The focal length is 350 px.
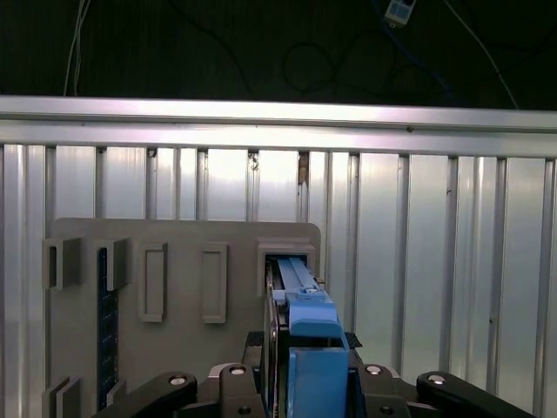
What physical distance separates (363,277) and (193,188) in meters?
0.15

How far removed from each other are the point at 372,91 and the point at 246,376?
3.705 feet

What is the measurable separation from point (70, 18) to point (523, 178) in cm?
132.6

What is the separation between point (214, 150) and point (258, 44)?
95.5cm

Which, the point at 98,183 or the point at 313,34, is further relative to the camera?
the point at 313,34

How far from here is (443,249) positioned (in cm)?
27.9

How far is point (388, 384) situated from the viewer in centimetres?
11.7

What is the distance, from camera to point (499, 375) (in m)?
0.28

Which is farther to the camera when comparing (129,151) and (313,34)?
(313,34)

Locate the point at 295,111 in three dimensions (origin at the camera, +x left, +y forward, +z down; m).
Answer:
(-0.014, 0.271, -0.080)

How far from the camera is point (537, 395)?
0.28m

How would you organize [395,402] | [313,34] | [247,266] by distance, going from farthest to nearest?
1. [313,34]
2. [247,266]
3. [395,402]

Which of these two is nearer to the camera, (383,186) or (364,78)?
(383,186)

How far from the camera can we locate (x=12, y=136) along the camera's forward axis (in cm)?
26.8

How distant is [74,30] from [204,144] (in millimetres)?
1144

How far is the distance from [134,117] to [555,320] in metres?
0.38

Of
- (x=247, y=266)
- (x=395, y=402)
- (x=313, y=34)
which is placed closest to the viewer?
(x=395, y=402)

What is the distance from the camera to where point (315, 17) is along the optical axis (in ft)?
3.58

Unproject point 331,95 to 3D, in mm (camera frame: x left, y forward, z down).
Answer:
(-174, 1106, -381)

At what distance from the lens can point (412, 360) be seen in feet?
0.92

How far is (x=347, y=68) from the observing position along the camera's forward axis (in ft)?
3.61

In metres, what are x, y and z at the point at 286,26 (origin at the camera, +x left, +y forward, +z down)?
(-0.031, 1.091, -0.597)

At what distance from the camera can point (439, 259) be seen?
0.915 feet
